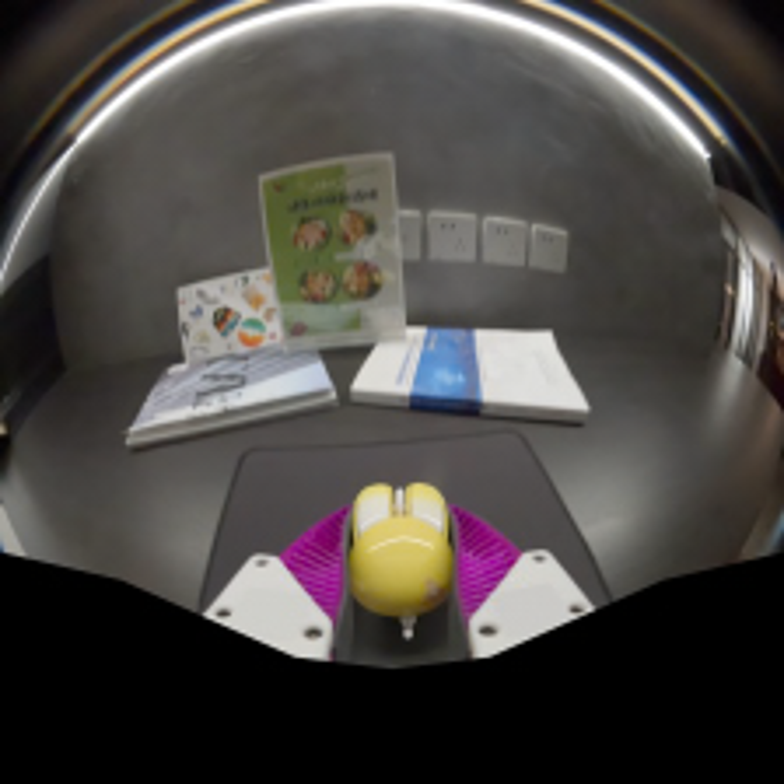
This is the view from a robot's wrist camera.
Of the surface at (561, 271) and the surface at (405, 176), the surface at (561, 271) is lower.
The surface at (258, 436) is 0.0 centimeters above the table.
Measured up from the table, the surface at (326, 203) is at 25.1 centimeters.
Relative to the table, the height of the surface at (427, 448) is 0.0 centimeters.
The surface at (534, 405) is 1.9 centimeters above the table.
